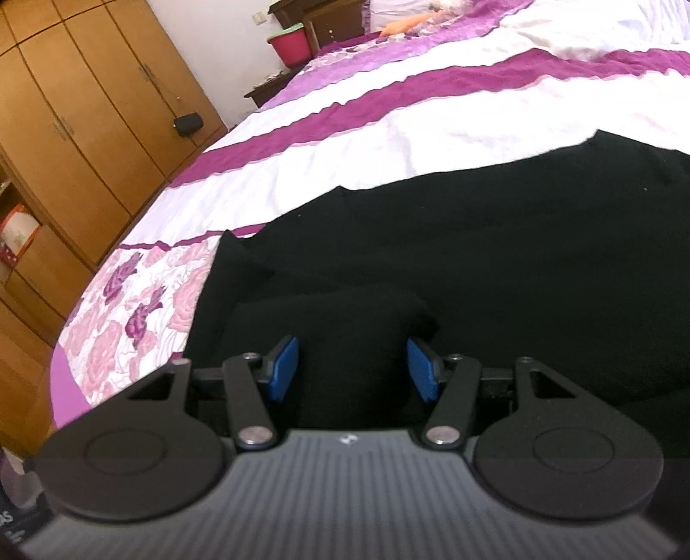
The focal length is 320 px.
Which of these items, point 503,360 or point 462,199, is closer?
point 503,360

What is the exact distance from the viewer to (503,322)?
15.1cm

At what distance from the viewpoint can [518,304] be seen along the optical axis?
0.503 ft

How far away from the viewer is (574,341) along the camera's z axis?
0.123 metres

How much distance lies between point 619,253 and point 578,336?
0.209 feet

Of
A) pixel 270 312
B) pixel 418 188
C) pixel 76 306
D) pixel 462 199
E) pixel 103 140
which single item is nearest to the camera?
pixel 270 312

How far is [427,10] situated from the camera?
1.230m

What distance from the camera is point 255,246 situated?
30.6cm

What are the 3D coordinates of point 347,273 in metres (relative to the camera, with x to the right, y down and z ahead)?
(-0.001, 0.006, 0.227)

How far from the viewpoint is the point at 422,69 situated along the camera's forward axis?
532mm

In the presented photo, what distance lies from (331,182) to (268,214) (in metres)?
0.084

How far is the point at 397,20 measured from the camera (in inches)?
52.60

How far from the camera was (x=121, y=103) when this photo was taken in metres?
1.539

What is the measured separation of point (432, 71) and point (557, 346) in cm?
54.9

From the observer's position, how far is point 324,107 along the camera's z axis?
0.631 metres

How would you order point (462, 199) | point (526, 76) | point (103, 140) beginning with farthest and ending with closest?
point (103, 140) → point (526, 76) → point (462, 199)

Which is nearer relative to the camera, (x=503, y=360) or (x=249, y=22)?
(x=503, y=360)

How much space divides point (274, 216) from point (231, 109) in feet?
8.255

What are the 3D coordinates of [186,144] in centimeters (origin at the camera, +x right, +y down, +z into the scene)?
(-123.7, -91.0, 207.7)

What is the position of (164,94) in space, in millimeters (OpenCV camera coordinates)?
(-1391, -1276, 1870)

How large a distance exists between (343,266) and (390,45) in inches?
45.00

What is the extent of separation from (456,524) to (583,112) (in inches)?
14.07

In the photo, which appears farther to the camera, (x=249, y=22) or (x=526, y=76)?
(x=249, y=22)
